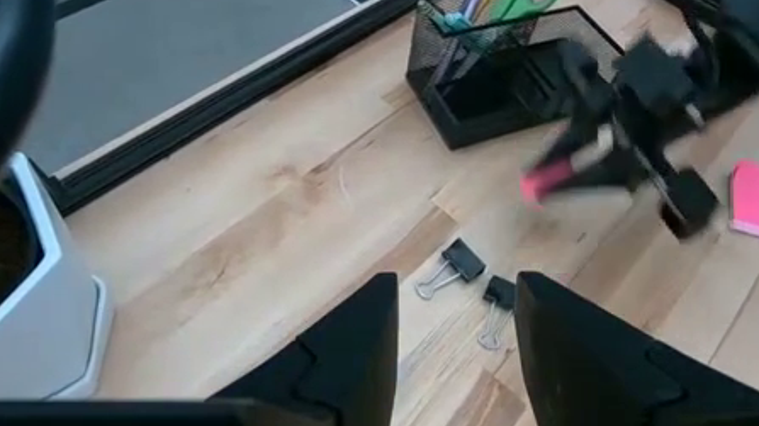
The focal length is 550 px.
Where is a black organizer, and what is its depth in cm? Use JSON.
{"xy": [493, 95], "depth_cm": 53.7}
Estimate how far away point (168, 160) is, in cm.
47.4
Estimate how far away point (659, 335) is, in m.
0.45
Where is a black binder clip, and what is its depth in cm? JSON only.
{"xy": [462, 260], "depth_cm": 45.5}
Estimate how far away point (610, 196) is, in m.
0.52
